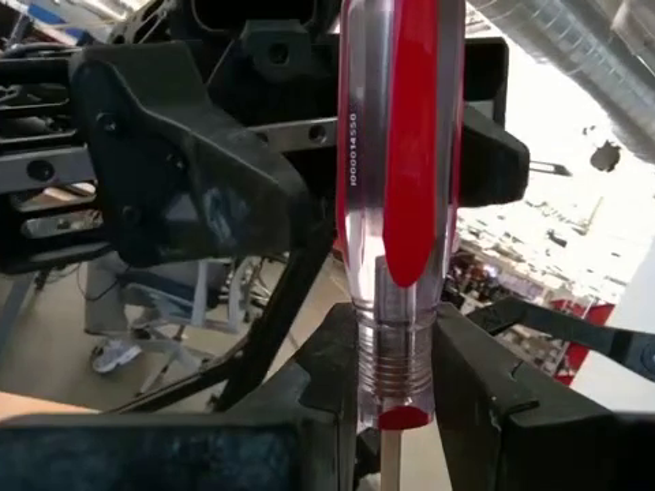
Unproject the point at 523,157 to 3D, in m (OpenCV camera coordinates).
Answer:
(0.064, -0.029, 0.140)

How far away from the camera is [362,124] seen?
77 mm

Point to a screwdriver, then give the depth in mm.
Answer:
[389,179], 77 mm

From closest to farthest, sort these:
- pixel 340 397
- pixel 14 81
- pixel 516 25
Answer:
1. pixel 340 397
2. pixel 14 81
3. pixel 516 25

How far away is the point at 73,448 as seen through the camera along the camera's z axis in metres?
0.037

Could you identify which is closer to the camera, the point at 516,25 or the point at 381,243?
the point at 381,243

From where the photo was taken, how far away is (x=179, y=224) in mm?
124

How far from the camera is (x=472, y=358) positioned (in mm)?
76

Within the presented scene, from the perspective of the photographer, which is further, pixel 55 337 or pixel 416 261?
pixel 55 337

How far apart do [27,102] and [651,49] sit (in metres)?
2.712

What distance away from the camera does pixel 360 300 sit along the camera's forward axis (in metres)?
0.088

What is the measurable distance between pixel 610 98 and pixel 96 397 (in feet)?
11.562

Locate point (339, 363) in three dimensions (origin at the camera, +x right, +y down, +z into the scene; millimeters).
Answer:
(2, 20, 74)

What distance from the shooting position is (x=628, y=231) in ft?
11.161

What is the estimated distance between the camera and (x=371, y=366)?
0.295ft

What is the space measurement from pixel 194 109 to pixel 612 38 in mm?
3322

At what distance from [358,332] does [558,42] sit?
124.46 inches

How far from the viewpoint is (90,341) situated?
98.28 inches
